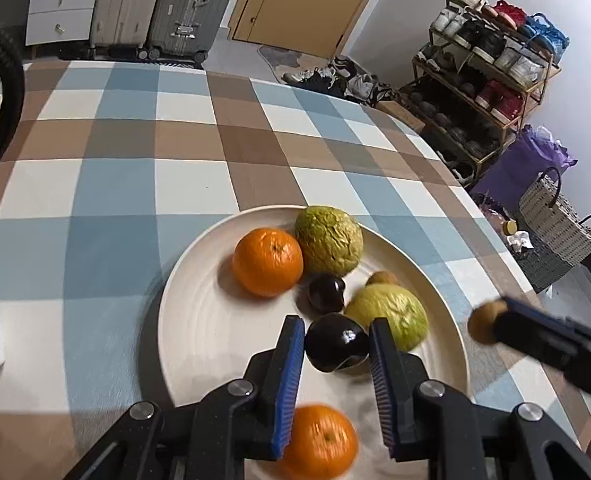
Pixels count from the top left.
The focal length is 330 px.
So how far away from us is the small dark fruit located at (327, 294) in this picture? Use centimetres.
23 cm.
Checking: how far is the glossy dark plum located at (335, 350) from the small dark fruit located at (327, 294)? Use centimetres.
Somewhere around 10 cm.
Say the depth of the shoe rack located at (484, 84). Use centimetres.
Depth: 149 cm.
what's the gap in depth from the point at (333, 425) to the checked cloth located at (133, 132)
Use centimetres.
16 cm more distance.
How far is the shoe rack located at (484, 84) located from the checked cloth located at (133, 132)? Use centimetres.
Just about 187 cm.
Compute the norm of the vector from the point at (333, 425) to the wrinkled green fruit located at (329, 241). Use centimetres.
The distance is about 13 cm.
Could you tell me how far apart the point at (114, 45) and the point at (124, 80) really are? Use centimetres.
I get 156 cm.
